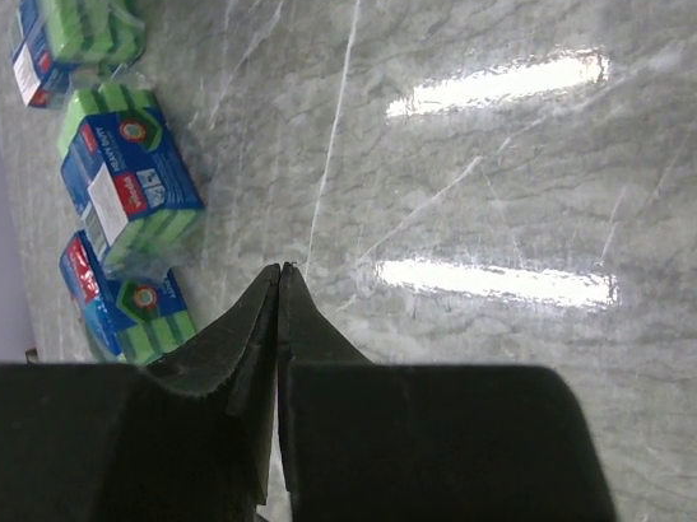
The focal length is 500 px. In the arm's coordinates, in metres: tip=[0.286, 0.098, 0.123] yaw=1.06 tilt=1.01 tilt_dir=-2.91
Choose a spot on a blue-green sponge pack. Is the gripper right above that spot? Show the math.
Blue-green sponge pack: at (126, 177)
Spot straight below the gripper: (472, 220)
Error right in the image ≈ -0.225 m
Error up in the image ≈ 0.003 m
Image right, in the arm's axes = (cos(yaw), sin(yaw)) = (cos(1.06), sin(1.06)) = (0.489, 0.872)
Image up, in the arm's axes = (-sin(yaw), cos(yaw)) = (-0.872, 0.489)
Move = error right * image right + error up * image up = -0.225 * (0.489, 0.872) + 0.003 * (-0.872, 0.489) = (-0.113, -0.195) m
New position = tip + move = (0.286, 0.098) + (-0.113, -0.195) = (0.173, -0.097) m
Distance to move = sqrt((-0.113)^2 + (-0.195)^2) = 0.225 m
Lined up (within 0.02 m)? 0.225 >= 0.02, so no
